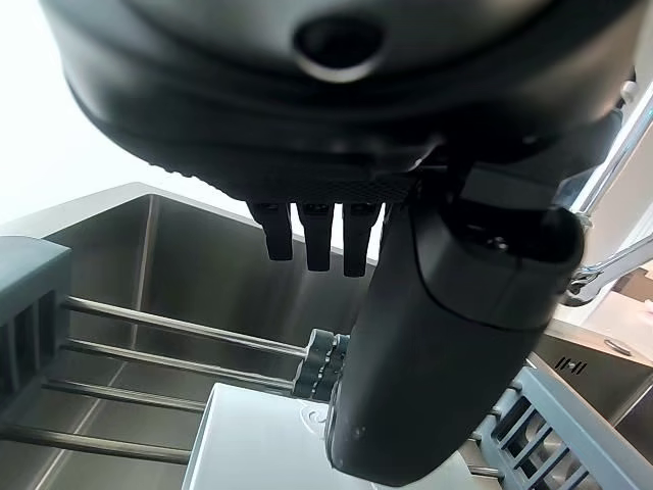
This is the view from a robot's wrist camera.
> Find the depth of the surface at x=589, y=38. (in centimetres) Roughly is fine.
approximately 4 cm
> am i right that the surface at x=266, y=430 is further from camera than the surface at x=225, y=275
no
> Which one is deeper in the image, the surface at x=597, y=378 or the surface at x=388, y=378?
the surface at x=597, y=378
> Report the depth value at the surface at x=431, y=421. (in centimetres) Roughly is fine.
approximately 7 cm
> Find the depth of the surface at x=375, y=336. (in centimetres) Roughly is fine.
approximately 7 cm
